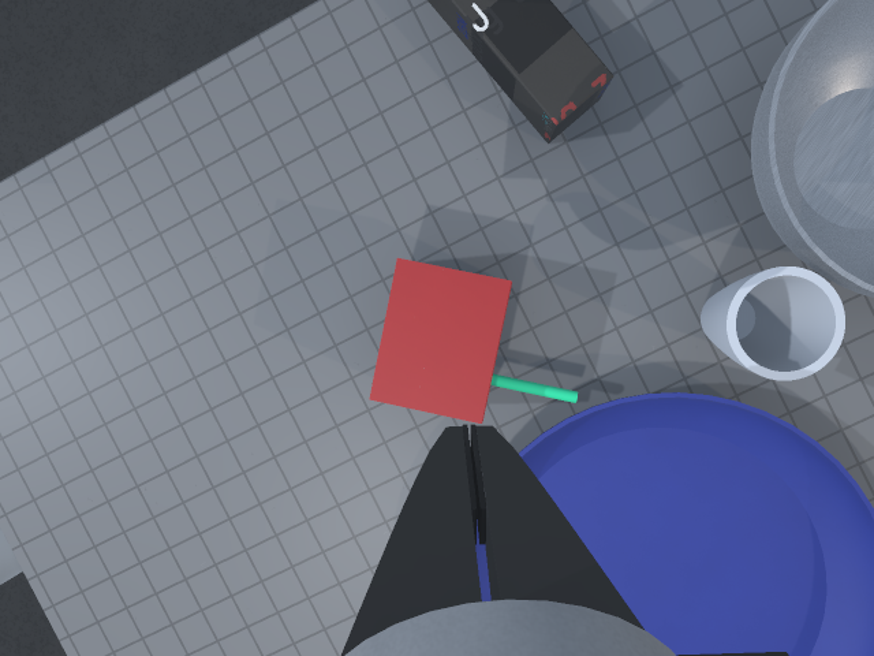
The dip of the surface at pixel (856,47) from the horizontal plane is 42°.
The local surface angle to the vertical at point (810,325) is 8°.
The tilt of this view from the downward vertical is 5°.
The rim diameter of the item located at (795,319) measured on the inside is 0.04 m.
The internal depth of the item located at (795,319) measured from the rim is 0.06 m.
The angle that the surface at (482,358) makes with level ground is 0°.
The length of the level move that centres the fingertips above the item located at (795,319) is 0.13 m.
